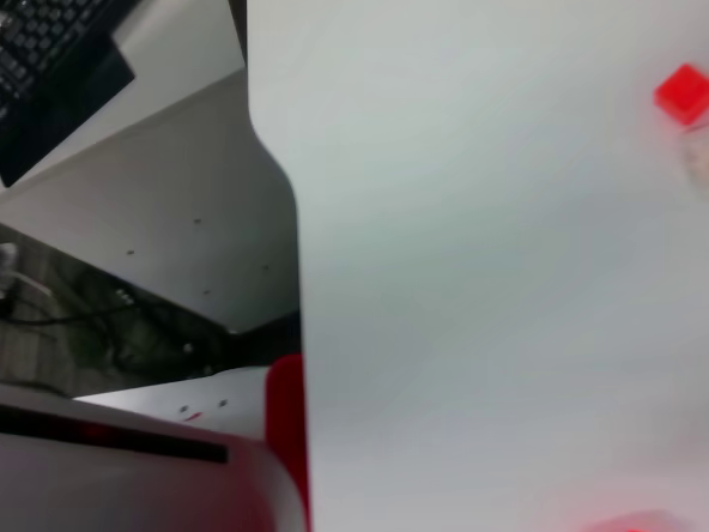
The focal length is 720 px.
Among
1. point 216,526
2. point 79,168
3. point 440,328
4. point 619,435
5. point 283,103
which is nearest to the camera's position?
point 619,435

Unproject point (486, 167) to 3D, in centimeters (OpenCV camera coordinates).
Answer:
(5.4, -4.0, 29.4)

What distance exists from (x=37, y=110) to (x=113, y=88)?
0.08 m

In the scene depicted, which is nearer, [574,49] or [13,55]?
[574,49]

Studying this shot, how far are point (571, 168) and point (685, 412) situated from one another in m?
0.10

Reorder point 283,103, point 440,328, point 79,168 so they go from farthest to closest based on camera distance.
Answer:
point 79,168 > point 283,103 > point 440,328

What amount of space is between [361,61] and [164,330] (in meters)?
0.92

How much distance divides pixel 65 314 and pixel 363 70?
1.09 metres

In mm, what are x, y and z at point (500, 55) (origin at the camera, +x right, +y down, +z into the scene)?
(62, -89, 308)

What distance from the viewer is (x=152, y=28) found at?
2.284 ft

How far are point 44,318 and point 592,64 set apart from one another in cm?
121.2

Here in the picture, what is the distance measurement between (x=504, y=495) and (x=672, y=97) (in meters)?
0.15

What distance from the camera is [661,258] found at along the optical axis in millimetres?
255

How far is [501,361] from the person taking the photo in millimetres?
266

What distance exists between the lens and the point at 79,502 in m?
0.50

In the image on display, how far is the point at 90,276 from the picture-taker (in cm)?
128.3

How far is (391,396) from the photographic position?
0.917 ft

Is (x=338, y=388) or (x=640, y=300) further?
(x=338, y=388)

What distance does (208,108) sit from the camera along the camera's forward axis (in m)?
0.67

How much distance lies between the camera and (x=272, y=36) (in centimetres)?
36.4

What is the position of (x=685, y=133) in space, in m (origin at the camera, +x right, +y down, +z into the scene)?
(0.121, -0.048, 0.264)

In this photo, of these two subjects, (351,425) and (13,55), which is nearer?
(351,425)

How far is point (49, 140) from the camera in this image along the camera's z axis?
708mm
